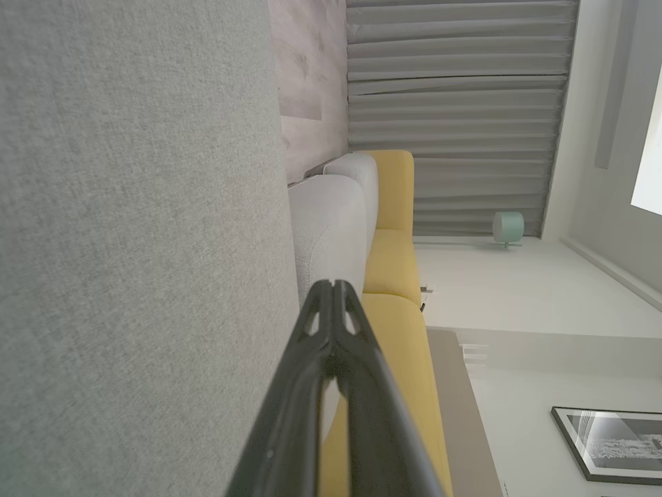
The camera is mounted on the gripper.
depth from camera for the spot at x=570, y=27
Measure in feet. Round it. 10
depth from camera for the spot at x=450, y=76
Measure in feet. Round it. 11
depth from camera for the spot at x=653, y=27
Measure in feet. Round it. 8
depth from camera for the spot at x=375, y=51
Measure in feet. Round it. 11
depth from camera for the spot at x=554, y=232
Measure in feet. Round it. 12
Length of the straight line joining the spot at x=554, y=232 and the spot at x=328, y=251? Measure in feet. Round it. 12
